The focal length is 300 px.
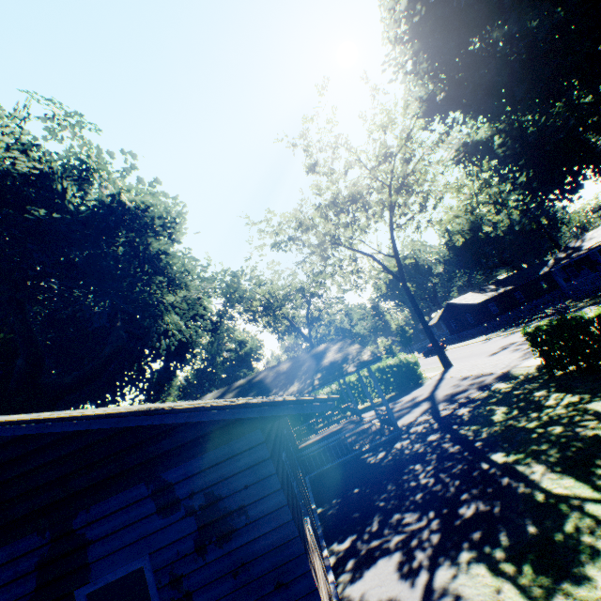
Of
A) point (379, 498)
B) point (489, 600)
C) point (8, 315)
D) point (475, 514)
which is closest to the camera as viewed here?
point (489, 600)

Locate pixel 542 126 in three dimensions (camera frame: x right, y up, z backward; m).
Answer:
(17.46, 12.58, -21.70)

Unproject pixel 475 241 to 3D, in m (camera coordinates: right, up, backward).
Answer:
(37.63, 12.61, -64.56)

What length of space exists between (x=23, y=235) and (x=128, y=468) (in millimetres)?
16239

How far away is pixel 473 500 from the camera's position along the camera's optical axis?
703cm

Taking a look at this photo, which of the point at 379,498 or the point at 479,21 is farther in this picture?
the point at 479,21

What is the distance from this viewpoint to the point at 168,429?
486 centimetres

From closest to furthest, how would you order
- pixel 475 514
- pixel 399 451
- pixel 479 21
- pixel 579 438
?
pixel 475 514 < pixel 579 438 < pixel 399 451 < pixel 479 21

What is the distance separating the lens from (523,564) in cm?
483

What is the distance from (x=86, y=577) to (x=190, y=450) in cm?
206

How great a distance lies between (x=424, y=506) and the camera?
7637mm

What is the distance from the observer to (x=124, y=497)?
15.0 feet

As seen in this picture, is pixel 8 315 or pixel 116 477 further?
pixel 8 315

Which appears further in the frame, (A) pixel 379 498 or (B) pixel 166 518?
(A) pixel 379 498

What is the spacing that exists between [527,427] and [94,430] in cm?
1151

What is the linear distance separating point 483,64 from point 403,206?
11.7m

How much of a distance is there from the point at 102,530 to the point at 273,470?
2.60m

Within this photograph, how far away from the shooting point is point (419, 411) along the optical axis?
17031mm

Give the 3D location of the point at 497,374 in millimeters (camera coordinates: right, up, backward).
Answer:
(11539, -4324, -17625)

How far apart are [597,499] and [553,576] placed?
79.4 inches

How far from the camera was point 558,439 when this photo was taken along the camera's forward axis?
7992mm

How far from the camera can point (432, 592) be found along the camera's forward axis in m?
5.08

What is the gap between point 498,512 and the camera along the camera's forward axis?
20.6 feet
